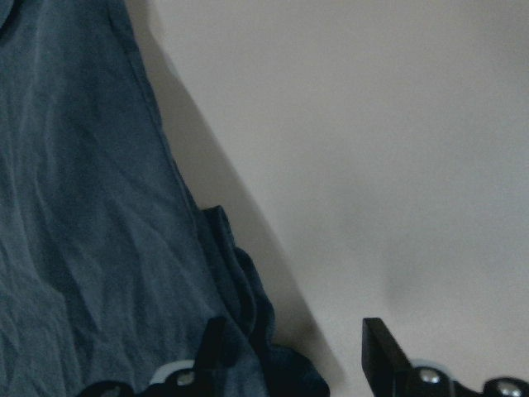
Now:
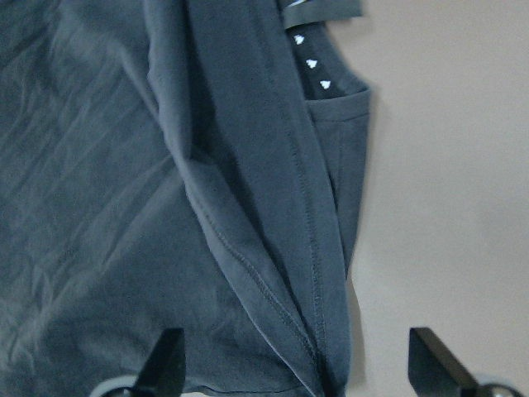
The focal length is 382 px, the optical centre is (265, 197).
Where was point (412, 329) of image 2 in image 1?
on the gripper
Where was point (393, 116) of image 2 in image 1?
out of view
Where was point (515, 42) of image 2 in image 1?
out of view
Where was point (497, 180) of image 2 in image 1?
out of view
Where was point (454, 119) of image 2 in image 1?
out of view
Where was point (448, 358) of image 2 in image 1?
on the gripper
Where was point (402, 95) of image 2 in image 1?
out of view
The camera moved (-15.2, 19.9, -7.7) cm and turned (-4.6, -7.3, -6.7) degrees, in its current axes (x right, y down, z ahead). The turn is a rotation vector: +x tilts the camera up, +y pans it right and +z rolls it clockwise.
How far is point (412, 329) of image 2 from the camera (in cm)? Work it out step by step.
Same point in image 1: it moves with the camera, so can't triangulate
Depth by eye ≈ 13.2 cm
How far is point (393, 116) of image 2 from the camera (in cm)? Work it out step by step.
Same point in image 1: out of view, so can't triangulate
Depth by eye ≈ 26.3 cm
